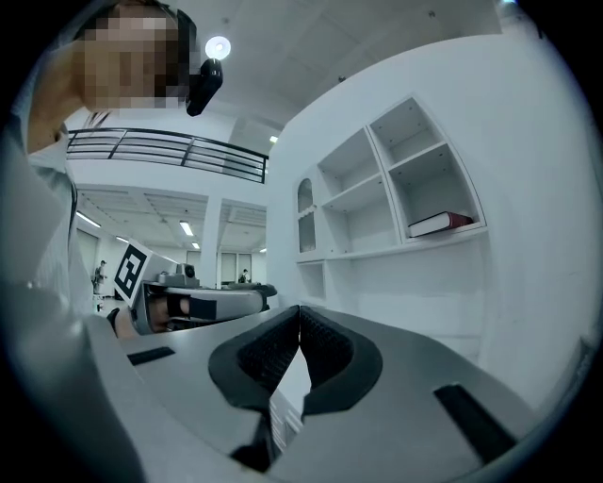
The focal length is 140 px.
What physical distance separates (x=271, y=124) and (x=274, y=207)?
240.9 centimetres

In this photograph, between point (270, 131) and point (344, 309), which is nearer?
point (344, 309)

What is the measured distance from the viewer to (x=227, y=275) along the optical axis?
4.70 m

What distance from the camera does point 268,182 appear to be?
8.521 ft

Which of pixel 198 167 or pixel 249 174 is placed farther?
pixel 249 174

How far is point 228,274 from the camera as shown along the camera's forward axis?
473.5cm

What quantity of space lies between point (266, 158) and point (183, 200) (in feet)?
6.54

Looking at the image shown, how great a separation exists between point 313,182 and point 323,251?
0.47 metres

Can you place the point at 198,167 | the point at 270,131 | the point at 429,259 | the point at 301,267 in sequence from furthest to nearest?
the point at 270,131, the point at 198,167, the point at 301,267, the point at 429,259

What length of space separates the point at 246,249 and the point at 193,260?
85.00 inches

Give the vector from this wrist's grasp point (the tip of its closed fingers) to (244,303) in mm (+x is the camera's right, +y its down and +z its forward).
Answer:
(-52, 13, 26)

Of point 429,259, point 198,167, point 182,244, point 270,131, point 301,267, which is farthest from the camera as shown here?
point 182,244

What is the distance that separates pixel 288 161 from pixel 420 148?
1.69 metres

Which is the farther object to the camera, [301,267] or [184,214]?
[184,214]

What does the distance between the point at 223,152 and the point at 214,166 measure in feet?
1.20

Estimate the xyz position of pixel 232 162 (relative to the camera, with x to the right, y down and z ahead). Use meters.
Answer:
(-1.384, -1.513, 2.479)

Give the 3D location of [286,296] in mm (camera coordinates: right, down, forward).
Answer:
(-169, 663, 1550)

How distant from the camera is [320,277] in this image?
3.459 ft

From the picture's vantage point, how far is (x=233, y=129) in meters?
2.65

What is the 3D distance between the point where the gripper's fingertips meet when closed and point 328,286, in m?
0.69

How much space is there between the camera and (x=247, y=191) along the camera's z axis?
7.783 feet

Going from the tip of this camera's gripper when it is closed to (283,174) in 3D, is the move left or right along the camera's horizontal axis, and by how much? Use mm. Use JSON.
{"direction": "left", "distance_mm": 270}

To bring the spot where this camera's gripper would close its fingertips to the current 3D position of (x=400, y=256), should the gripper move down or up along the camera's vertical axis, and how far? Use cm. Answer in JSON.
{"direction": "down", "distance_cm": 4.0}

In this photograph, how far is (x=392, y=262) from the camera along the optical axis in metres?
0.69

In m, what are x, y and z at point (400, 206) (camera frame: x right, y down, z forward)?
(0.403, -0.132, 0.502)

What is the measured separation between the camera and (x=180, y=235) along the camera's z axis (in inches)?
150.97

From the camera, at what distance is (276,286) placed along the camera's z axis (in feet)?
5.91
